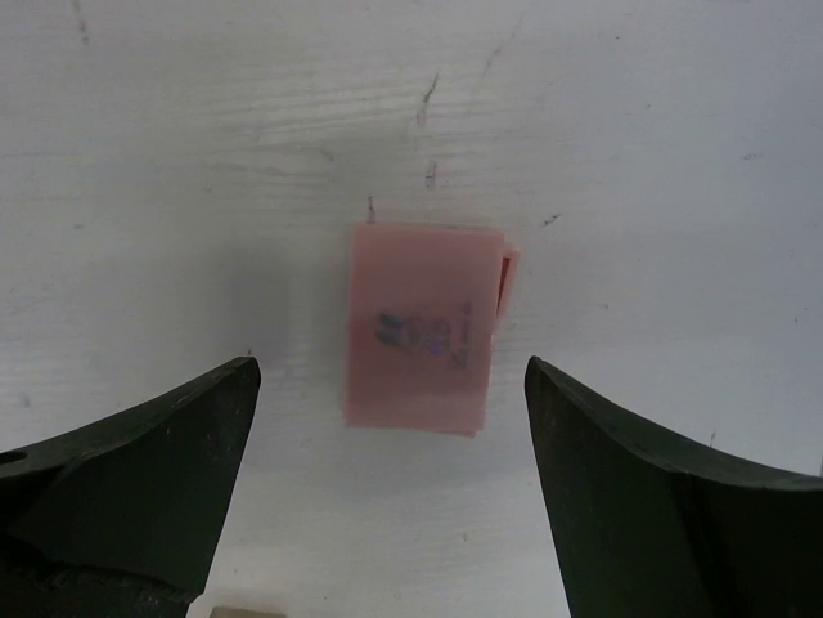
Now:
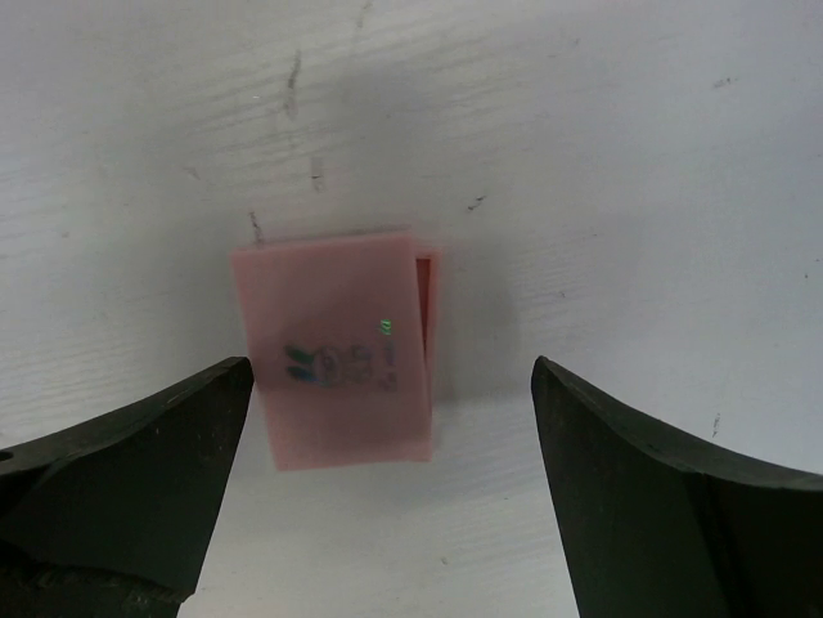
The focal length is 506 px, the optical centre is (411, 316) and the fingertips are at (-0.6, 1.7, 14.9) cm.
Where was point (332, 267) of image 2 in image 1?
[434, 251]
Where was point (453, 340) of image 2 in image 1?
[513, 332]
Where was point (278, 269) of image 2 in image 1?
[390, 245]
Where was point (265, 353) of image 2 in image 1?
[363, 317]
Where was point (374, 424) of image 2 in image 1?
[439, 394]
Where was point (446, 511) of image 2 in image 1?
[476, 489]
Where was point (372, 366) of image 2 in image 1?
[449, 341]
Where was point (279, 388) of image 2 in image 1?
[366, 350]
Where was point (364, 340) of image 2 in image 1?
[447, 317]
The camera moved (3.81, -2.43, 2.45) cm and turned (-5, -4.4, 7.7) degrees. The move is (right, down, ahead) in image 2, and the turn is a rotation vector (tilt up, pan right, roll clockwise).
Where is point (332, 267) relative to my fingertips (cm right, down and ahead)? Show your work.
Match in image 1: (434, 251)
Lens distortion: small
With the camera's turn undone = (434, 251) rotated by (5, 4.4, -7.7) degrees = (462, 200)
Parallax in x = 462 − 332 = 130 px
Pixels from centre = 462 − 411 = 51 px
Depth = (focal length × move right − pixels from centre × move ahead) ÷ parallax = (506 × 3.81 − 51 × 2.45) ÷ 130 = (1927.86 − 124.95) ÷ 130 = 1802.91 ÷ 130 = 13.9 cm
Right of the camera = (x − centre x) × depth ÷ focal length = (332 − 411) × 13.9 ÷ 506 = -2.2 cm
Down from the camera = (y − centre y) × depth ÷ focal length = (267 − 316) × 13.9 ÷ 506 = -1.3 cm
Offset = (right, down, depth) − fingertips = (-2.2, -1.3, 13.9) − (-0.6, 1.7, 14.9) = (-1.6, -3.0, -1.0) cm
If I closed now, would that point be between the fingertips? no
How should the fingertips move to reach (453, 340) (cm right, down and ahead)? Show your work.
Match in image 1: (513, 332)
Lens distortion: small
With the camera's turn undone = (513, 332) rotated by (5, 4.4, -7.7) degrees = (553, 271)
Parallax in x = 553 − 453 = 100 px
Pixels from centre = 553 − 411 = 142 px
Depth = (focal length × move right − pixels from centre × move ahead) ÷ parallax = (506 × 3.81 − 142 × 2.45) ÷ 100 = (1927.86 − 347.9) ÷ 100 = 1579.96 ÷ 100 = 15.8 cm
Right of the camera = (x − centre x) × depth ÷ focal length = (453 − 411) × 15.8 ÷ 506 = 1.3 cm
Down from the camera = (y − centre y) × depth ÷ focal length = (340 − 316) × 15.8 ÷ 506 = 0.7 cm
Offset = (right, down, depth) − fingertips = (1.3, 0.7, 15.8) − (-0.6, 1.7, 14.9) = (1.9, -1.0, 0.9) cm
If I closed now, would that point be between the fingertips? maybe
